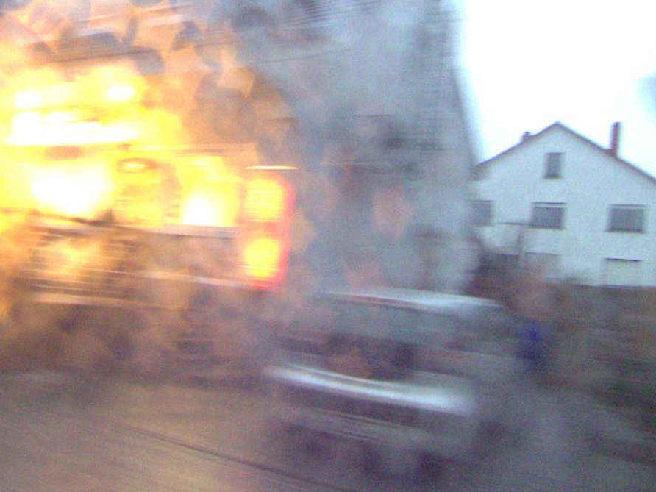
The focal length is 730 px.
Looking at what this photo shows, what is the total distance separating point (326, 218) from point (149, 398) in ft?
13.0

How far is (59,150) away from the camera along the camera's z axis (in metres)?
11.9

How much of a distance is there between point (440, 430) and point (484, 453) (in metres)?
1.63

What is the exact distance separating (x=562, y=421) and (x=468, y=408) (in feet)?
13.4

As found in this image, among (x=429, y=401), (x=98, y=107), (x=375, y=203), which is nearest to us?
(x=429, y=401)

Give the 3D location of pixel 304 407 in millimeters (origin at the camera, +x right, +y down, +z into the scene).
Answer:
(-198, 1286, 5926)

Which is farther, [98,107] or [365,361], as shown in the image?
[98,107]

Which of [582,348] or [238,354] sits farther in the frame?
[582,348]

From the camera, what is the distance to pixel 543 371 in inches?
565

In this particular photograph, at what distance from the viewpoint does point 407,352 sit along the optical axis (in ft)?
18.9

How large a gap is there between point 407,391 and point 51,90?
7857 mm

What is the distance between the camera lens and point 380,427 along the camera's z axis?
18.6 feet

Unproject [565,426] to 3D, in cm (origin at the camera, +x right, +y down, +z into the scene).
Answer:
(279, 206, 876)

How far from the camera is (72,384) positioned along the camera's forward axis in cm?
815

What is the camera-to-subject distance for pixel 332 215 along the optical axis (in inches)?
428

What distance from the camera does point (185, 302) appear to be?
33.8 feet

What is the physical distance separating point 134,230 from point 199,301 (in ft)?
5.98

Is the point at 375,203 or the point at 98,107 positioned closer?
the point at 98,107

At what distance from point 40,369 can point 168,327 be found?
5.46ft

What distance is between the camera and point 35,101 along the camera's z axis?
1163 centimetres

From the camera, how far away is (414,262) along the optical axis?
14024 mm

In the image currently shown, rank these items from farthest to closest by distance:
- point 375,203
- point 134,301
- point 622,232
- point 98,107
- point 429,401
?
point 622,232, point 375,203, point 98,107, point 134,301, point 429,401

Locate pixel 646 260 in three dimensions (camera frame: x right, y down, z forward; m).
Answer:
(16.37, 0.79, 39.25)
